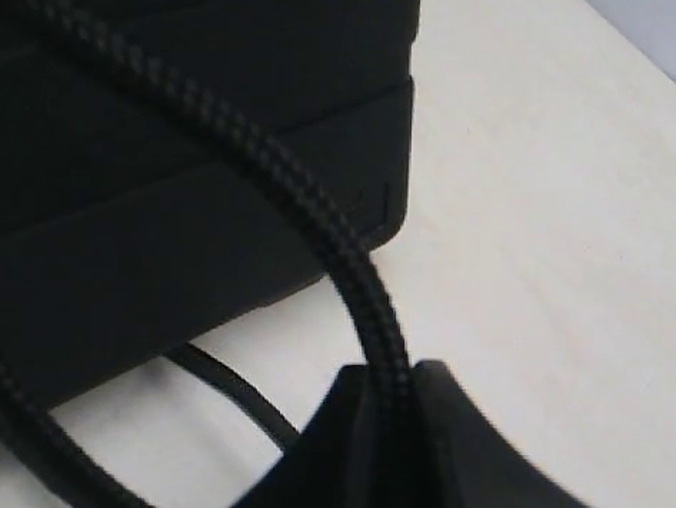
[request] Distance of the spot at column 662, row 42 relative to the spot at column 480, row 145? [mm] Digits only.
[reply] 132
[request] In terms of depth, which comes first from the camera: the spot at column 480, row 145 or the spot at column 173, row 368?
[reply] spot at column 173, row 368
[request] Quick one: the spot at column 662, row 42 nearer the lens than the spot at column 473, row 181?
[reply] no
